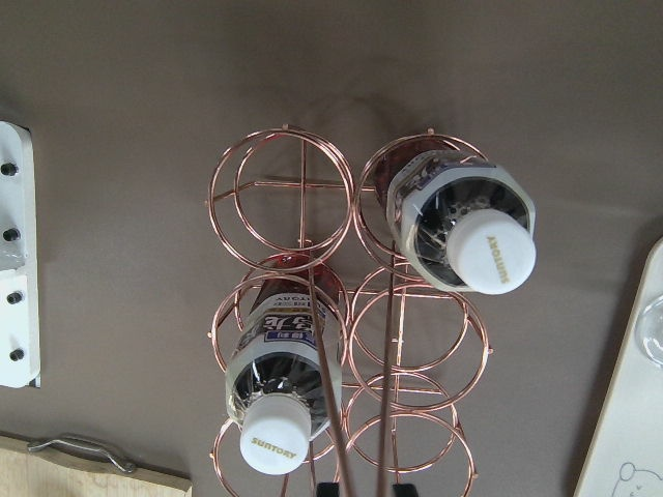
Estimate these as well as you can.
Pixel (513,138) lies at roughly 37.1 cm from the camera.
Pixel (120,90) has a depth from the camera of 40.4 cm.
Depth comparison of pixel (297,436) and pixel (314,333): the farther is pixel (314,333).
